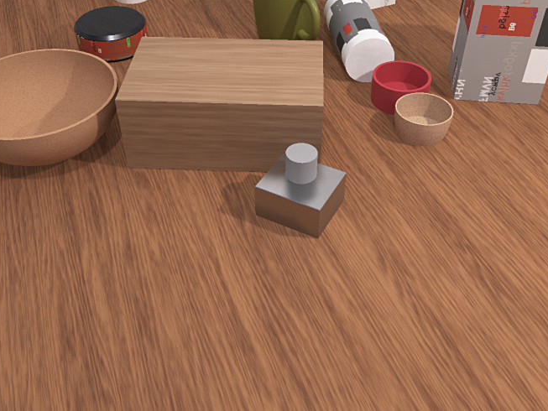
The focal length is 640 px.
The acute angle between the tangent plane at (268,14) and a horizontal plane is 86 deg.
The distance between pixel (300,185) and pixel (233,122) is 9 cm.
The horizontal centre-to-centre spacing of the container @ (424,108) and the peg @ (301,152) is 17 cm.
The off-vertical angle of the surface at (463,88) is 0 deg.
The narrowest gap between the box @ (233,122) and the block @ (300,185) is 1 cm.
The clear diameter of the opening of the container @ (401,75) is 6 cm.
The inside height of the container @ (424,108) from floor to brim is 3 cm.
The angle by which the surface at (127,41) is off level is 89 deg.
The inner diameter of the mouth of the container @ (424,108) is 5 cm.
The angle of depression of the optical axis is 43 deg.
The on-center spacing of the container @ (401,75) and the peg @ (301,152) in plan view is 20 cm.
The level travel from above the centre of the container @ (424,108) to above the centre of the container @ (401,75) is 6 cm.
